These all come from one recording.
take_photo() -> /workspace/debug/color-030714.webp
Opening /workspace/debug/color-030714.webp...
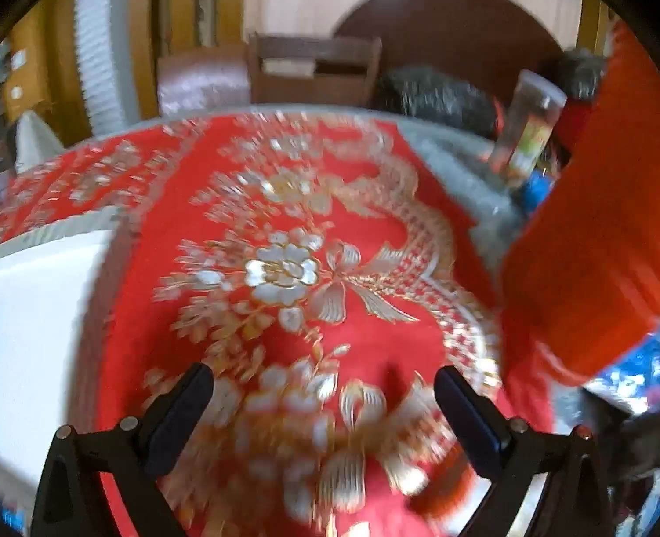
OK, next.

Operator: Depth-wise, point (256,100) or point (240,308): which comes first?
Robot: point (240,308)
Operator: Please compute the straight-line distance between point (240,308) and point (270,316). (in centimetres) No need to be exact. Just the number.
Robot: 2
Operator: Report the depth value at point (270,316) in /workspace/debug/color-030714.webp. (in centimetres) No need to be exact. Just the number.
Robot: 16
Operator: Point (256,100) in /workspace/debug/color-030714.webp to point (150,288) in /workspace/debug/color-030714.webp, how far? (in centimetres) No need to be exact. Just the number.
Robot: 72
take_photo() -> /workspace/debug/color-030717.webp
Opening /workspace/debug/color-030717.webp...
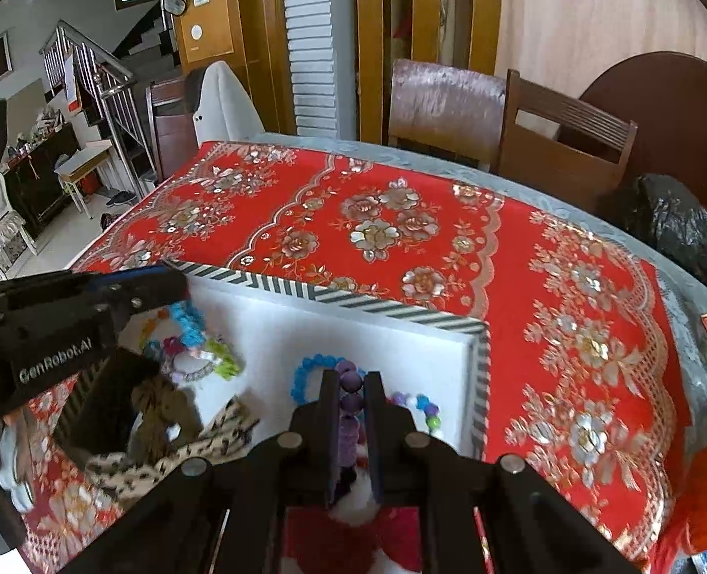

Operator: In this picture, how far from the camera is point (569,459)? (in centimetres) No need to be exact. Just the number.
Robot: 18
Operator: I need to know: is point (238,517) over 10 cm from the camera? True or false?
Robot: False.
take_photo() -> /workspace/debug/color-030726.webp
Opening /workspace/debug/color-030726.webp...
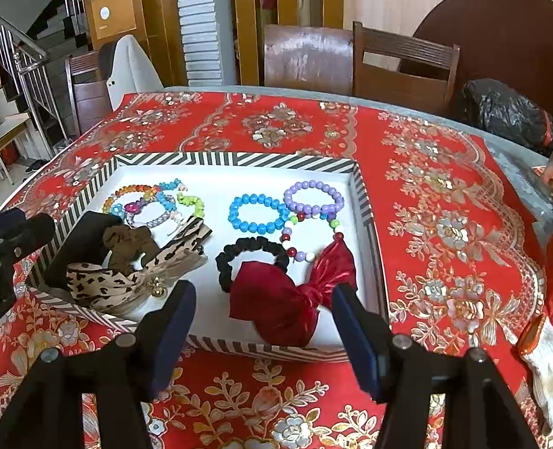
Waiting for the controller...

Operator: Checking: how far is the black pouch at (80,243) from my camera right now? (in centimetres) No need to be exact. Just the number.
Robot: 23
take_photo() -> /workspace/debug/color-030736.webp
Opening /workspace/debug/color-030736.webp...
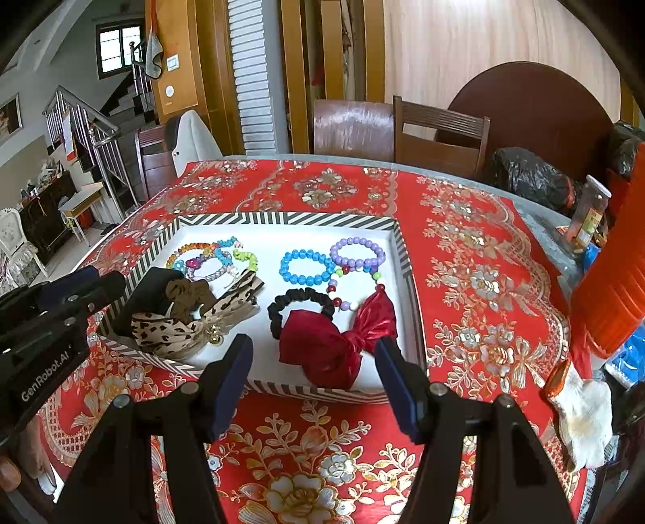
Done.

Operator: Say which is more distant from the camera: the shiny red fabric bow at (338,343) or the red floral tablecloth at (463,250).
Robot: red floral tablecloth
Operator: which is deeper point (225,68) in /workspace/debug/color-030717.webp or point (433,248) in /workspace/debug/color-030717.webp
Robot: point (225,68) in /workspace/debug/color-030717.webp
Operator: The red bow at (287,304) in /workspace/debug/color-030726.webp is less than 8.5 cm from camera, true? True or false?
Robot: False.
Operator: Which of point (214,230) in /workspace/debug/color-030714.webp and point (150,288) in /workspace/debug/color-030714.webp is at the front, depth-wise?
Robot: point (150,288) in /workspace/debug/color-030714.webp
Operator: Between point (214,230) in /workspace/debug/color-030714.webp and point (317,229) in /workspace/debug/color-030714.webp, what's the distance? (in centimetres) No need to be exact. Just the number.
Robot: 8
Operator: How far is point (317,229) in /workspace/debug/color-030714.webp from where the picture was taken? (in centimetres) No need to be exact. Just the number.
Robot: 21
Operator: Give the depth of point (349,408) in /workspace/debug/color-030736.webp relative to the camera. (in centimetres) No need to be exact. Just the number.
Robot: 18
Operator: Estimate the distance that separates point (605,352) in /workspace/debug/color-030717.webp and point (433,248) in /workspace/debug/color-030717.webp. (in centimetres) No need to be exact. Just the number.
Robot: 23
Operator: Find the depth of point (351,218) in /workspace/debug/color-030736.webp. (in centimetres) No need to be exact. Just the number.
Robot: 31
